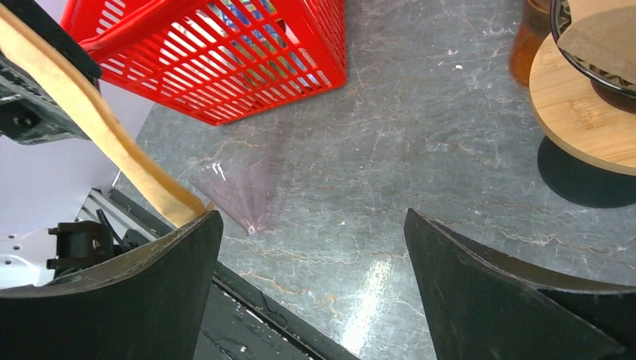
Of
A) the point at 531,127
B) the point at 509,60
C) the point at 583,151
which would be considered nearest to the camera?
the point at 583,151

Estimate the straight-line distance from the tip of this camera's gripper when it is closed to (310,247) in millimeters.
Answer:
266

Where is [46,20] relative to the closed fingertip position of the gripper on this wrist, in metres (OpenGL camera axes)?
(-0.140, 0.102, -0.019)

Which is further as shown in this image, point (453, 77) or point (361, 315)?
point (453, 77)

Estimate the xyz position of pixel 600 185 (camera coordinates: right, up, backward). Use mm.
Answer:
(226, -4, -255)

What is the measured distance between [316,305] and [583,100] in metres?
0.315

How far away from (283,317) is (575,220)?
1.073 ft

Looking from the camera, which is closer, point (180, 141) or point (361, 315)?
point (361, 315)

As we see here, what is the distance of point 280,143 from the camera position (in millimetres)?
486

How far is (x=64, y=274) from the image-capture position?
0.396m

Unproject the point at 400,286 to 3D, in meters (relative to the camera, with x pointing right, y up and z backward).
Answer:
(0.089, -0.111, -0.340)

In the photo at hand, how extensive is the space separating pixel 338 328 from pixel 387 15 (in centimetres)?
42.4

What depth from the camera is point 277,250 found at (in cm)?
43.0

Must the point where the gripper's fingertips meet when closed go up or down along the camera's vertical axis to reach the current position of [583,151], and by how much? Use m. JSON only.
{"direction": "up", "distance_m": 0.034}

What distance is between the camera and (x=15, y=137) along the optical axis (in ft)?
0.544

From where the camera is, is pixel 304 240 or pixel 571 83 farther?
pixel 304 240

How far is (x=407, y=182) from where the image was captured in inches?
14.66

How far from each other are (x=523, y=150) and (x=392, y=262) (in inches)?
6.96

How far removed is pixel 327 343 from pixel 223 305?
16.0cm

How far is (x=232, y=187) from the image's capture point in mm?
507

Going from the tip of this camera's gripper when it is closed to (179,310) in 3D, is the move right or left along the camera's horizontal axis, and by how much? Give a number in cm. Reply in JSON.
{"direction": "left", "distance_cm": 4.2}

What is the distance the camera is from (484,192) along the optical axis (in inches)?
12.97

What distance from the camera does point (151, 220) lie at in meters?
0.584

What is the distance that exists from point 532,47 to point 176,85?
0.419 m

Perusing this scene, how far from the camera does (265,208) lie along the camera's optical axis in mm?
462

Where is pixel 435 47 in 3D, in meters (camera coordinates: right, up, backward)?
(0.151, 0.170, -0.410)

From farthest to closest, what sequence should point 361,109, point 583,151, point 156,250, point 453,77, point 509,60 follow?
1. point 361,109
2. point 453,77
3. point 509,60
4. point 583,151
5. point 156,250
